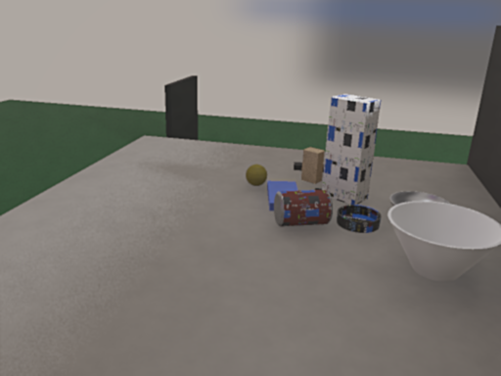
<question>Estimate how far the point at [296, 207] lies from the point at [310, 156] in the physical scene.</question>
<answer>30.5 cm.</answer>
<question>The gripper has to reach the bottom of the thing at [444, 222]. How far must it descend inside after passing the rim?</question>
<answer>8.7 cm.</answer>
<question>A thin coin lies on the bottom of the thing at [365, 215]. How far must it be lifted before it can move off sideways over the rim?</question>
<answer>2.1 cm.</answer>
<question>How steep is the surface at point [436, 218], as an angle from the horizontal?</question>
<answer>59 deg.</answer>
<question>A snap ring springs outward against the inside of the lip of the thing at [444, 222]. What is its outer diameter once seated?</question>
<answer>18.0 cm.</answer>
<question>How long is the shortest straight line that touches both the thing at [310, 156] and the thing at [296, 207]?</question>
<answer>20.3 cm.</answer>
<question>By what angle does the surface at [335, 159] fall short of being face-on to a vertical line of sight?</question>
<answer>90 deg.</answer>
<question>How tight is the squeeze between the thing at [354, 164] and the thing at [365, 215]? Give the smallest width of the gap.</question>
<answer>5.1 cm.</answer>
